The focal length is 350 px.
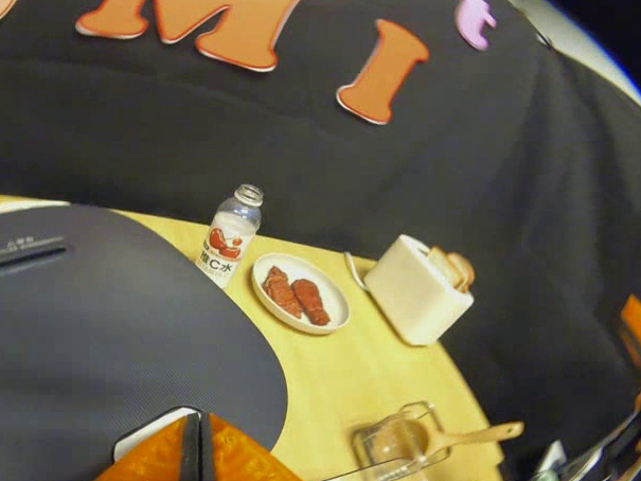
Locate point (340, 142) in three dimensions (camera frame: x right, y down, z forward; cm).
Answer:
(5.7, -23.5, 70.6)

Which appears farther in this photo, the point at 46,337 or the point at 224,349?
the point at 224,349

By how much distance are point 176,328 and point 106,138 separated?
1.665 feet

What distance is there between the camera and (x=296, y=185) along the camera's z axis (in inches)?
28.77

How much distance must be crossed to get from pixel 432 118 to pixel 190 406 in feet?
2.794

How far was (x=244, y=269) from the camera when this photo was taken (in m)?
0.593

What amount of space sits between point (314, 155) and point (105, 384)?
0.654 m

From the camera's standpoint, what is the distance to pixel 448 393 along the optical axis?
611 mm

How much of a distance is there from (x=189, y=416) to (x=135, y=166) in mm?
563

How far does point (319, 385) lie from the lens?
432mm

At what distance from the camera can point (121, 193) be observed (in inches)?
22.03

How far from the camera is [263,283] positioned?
55.2 cm

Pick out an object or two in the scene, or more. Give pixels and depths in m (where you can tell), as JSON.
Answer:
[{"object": "clear holder", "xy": [398, 443]}, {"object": "rice cooker", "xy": [65, 326], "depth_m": 0.122}, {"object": "capped bottle", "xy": [234, 235], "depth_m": 0.416}, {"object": "wooden spoon", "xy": [444, 439], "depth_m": 0.305}]

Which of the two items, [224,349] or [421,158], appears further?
[421,158]

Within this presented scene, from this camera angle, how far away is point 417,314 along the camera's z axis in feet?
2.047

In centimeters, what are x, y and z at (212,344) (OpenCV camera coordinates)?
(-5.4, 6.2, 16.1)

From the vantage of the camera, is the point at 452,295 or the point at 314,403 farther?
the point at 452,295

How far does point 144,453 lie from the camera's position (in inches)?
3.22
